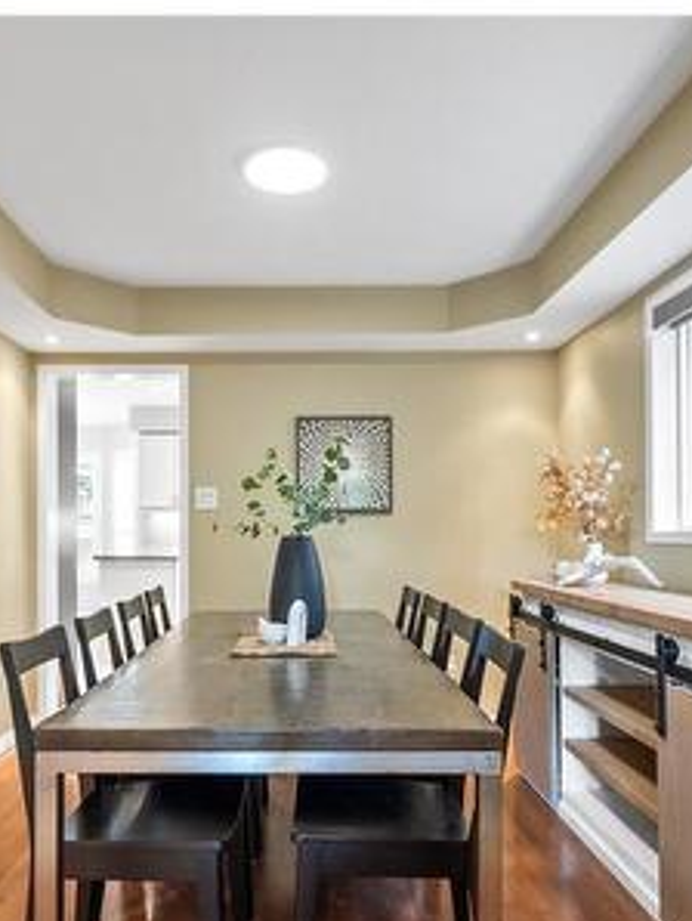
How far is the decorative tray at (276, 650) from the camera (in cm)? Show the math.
Opposite edges: (231, 648), (336, 648)
Real span ≈ 31.3 cm
Span in pixels = 336 - 231 = 105 px
Focal length ≈ 780 px
Distance from the camera = focal length * real span / span in pixels = 780 * 31.3 / 105 = 232.5 cm
